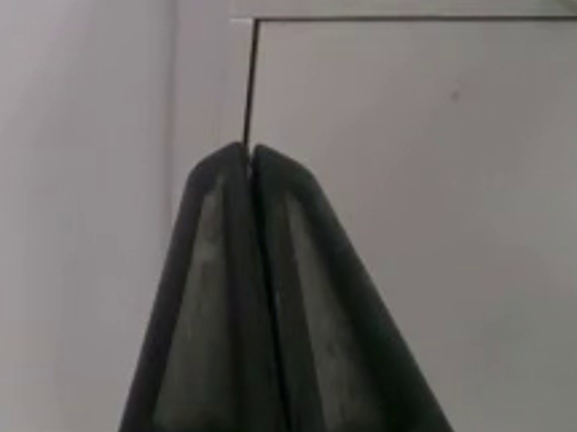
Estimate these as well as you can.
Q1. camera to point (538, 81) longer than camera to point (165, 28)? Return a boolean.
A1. False

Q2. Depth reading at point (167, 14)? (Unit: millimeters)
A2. Roughly 465 mm

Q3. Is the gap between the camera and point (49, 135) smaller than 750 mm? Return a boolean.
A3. True

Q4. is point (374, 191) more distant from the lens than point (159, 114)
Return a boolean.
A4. False

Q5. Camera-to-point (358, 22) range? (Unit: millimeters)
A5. Roughly 255 mm

